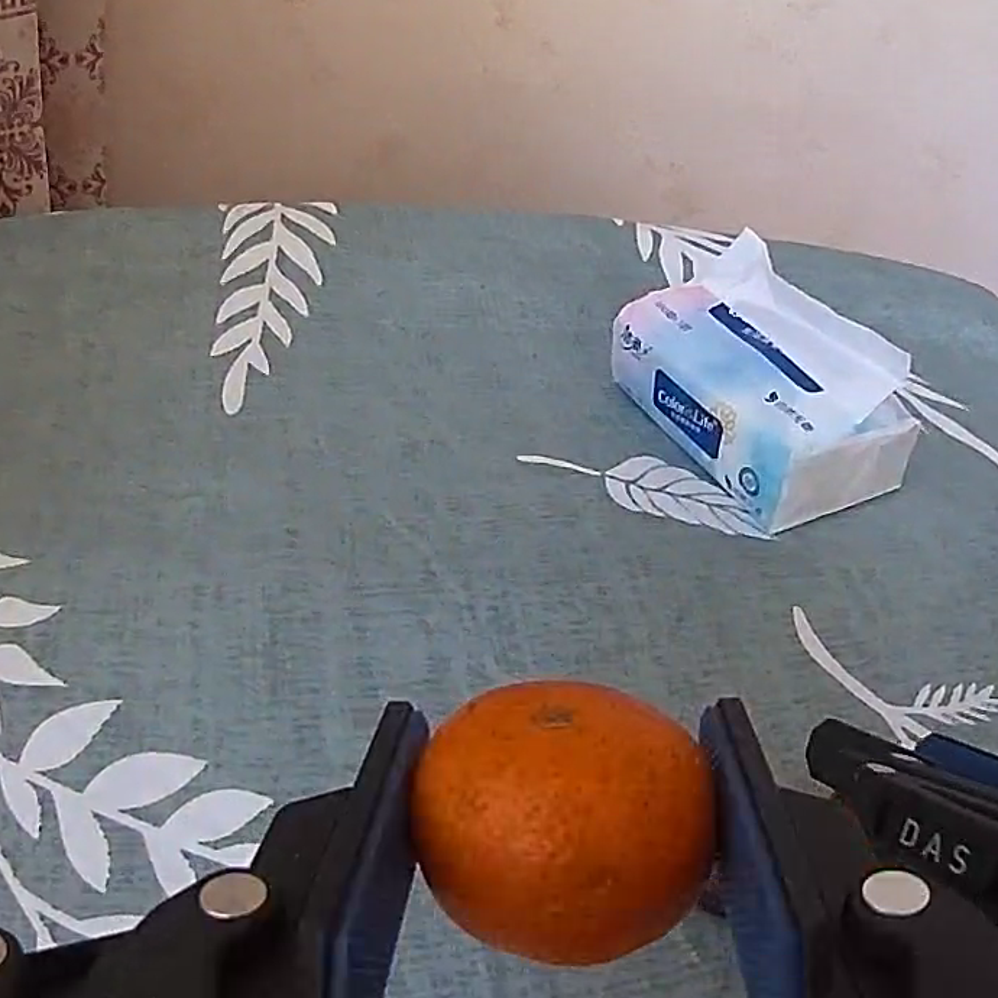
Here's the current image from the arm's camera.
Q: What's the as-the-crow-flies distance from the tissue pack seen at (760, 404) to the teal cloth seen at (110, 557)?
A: About 26.6 centimeters.
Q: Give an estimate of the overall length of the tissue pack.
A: About 14.4 centimeters.
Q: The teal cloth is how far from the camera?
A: About 29.7 centimeters.
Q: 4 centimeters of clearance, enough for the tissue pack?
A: Nope.
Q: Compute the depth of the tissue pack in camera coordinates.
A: About 36.7 centimeters.
